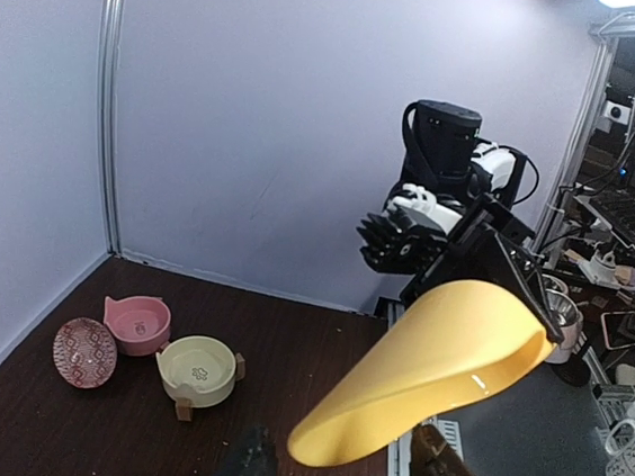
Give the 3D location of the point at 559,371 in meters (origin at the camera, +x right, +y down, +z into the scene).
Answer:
(0.541, 0.301, 0.696)

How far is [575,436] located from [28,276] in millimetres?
1131

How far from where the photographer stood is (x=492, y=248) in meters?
0.22

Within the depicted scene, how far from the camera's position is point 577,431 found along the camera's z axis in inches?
21.88

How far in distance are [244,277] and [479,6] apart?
79.0cm

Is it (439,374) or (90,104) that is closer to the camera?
(439,374)

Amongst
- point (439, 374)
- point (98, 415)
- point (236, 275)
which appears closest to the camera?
point (439, 374)

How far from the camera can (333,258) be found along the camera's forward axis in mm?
856

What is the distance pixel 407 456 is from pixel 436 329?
0.53 metres

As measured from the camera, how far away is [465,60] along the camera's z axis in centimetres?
63.0

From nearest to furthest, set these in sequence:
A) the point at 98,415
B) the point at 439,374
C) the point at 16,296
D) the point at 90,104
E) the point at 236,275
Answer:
1. the point at 439,374
2. the point at 98,415
3. the point at 16,296
4. the point at 90,104
5. the point at 236,275

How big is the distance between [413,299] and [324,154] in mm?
540

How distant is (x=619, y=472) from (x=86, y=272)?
1.19 metres

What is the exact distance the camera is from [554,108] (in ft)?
2.08

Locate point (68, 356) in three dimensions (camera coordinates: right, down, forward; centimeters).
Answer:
(-43.1, 19.8, 53.5)

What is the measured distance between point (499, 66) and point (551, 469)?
2.463 ft

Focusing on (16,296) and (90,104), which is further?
(90,104)

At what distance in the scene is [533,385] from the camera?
2.199ft

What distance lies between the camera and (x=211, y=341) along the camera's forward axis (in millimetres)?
618

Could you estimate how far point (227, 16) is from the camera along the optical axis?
657 millimetres

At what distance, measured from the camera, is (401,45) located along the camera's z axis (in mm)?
639

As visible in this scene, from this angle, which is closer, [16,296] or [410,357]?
[410,357]

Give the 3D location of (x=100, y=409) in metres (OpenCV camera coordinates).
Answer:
(-0.352, 0.270, 0.500)
